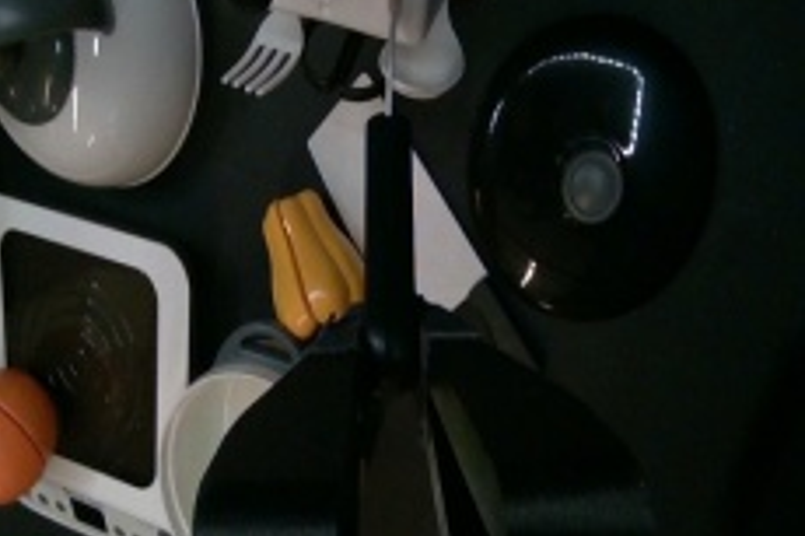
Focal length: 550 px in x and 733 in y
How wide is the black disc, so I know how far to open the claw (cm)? 10.8
